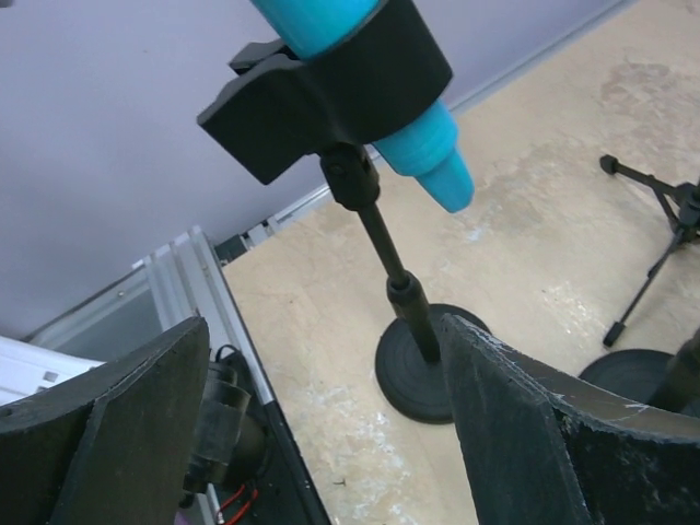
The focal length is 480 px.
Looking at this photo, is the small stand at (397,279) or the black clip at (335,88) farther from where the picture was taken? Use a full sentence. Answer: Ranking the small stand at (397,279) and the black clip at (335,88) by depth, the farther comes out as the small stand.
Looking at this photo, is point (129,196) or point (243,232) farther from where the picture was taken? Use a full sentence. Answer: Ranking point (129,196) and point (243,232) by depth, the farther comes out as point (243,232).
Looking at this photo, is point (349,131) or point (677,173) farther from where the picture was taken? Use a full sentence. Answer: Ranking point (349,131) and point (677,173) by depth, the farther comes out as point (677,173).
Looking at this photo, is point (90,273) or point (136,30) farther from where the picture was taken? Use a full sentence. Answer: Ranking point (90,273) and point (136,30) by depth, the farther comes out as point (90,273).
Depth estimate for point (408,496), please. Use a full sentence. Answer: The distance from the camera to point (408,496) is 38.2 centimetres.
